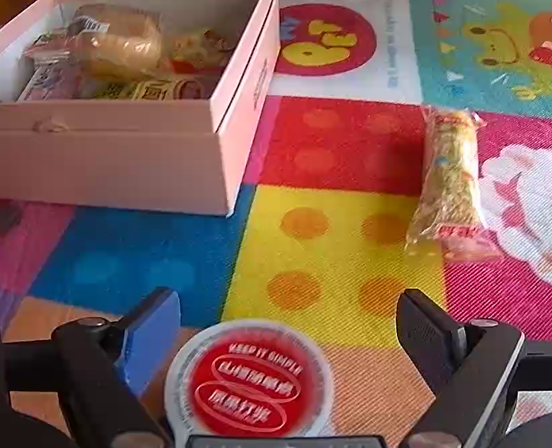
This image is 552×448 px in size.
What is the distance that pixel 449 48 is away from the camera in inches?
15.26

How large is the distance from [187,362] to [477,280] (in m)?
0.136

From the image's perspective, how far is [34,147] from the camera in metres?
0.242

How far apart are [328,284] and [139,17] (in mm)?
214

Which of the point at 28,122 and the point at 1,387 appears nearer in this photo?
the point at 1,387

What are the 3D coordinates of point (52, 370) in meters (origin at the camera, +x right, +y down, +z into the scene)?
(-0.042, 0.028, 0.086)

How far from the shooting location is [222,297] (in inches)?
8.88

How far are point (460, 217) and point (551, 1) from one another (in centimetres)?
32.2

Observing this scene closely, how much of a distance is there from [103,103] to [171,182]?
0.053 meters

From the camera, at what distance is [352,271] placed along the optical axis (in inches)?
9.16

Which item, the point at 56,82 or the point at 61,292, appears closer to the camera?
the point at 61,292

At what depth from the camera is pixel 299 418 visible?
0.551 feet

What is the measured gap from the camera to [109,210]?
0.268 metres

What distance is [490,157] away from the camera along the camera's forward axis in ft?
0.938

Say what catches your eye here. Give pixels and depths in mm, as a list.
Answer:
- mat (333, 234): 250 mm
- long yellow snack (449, 181): 241 mm
- round red-labelled pack (250, 387): 177 mm

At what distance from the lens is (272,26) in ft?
1.119

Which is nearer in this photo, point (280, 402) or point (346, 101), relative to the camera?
point (280, 402)

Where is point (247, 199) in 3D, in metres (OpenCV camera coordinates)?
(-0.015, -0.013, 0.270)
